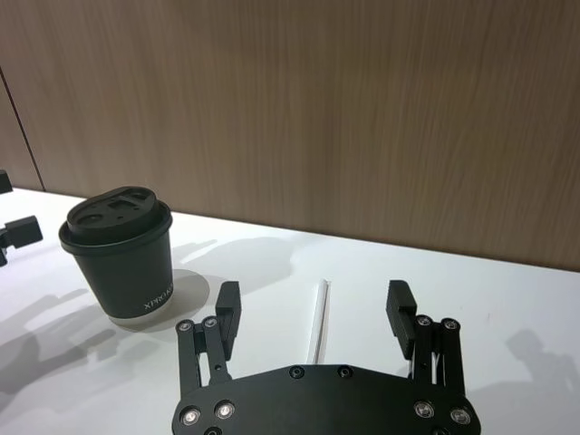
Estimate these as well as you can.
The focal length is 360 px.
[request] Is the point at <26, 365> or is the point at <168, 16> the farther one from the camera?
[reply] Measured from the camera, the farther of the point at <26, 365> and the point at <168, 16> is the point at <168, 16>.
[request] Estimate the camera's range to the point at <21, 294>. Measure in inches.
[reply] The range from the camera to the point at <21, 294> is 14.4 inches.
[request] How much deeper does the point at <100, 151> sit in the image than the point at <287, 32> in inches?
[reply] The depth of the point at <100, 151> exceeds that of the point at <287, 32> by 5.8 inches.
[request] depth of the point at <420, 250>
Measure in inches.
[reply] From where the picture was taken, the point at <420, 250> is about 16.6 inches away.
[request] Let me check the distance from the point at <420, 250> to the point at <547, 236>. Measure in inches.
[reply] A straight line from the point at <420, 250> to the point at <547, 236> would be 5.0 inches long.
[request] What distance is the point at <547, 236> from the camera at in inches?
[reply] The point at <547, 236> has a depth from the camera of 14.5 inches.
